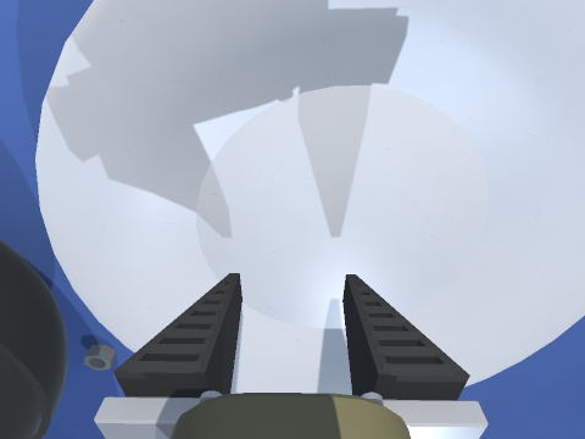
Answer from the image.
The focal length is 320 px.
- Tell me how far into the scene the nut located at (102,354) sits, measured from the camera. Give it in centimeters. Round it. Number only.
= 17
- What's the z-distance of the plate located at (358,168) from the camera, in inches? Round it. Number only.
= 4
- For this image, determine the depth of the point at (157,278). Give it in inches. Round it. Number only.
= 5
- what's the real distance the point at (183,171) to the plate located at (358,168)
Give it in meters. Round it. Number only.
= 0.06
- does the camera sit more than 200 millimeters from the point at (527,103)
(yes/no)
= No.
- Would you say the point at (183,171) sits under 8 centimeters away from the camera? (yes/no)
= No.
